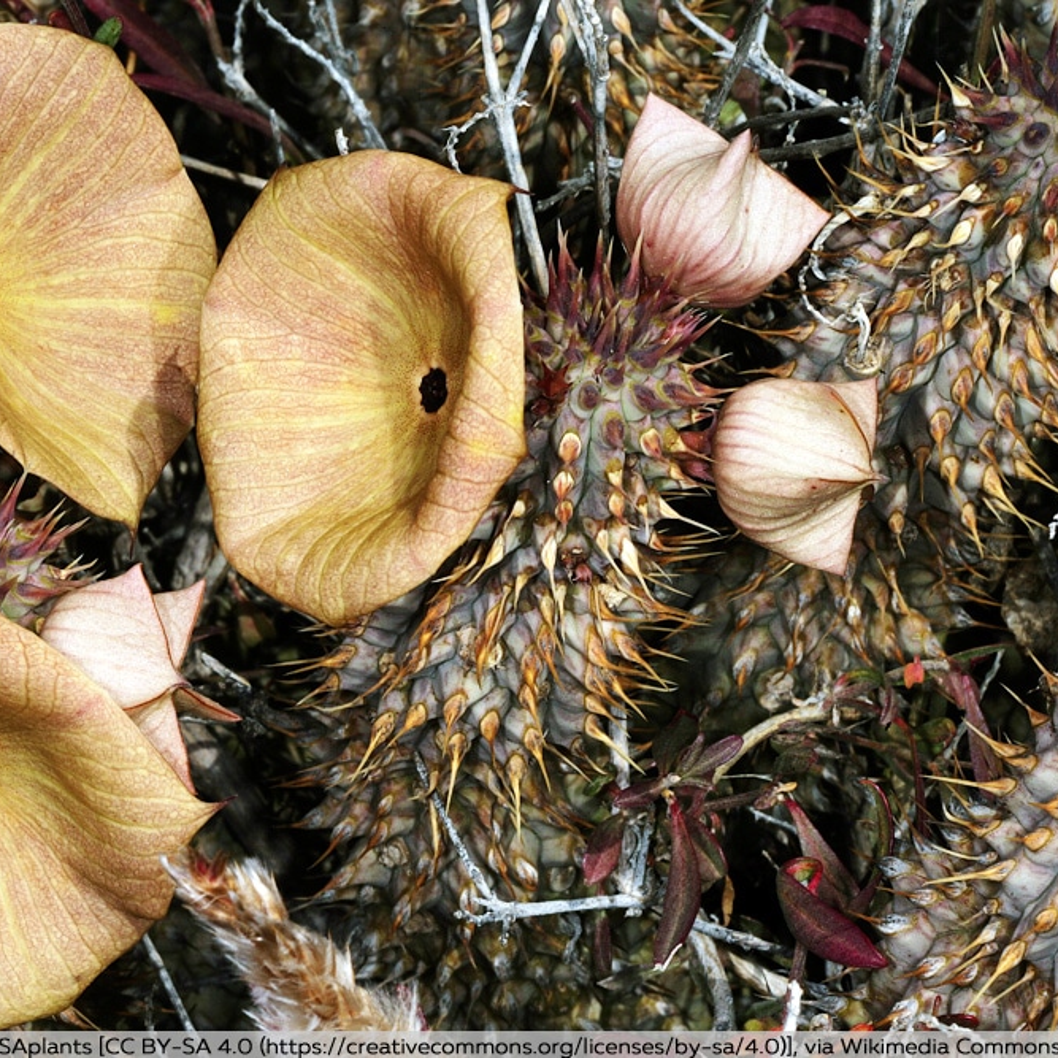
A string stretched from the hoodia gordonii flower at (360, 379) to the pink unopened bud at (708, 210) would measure 60 mm.
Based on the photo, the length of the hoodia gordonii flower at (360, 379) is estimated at 72 mm.
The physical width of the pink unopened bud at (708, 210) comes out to 30 mm.
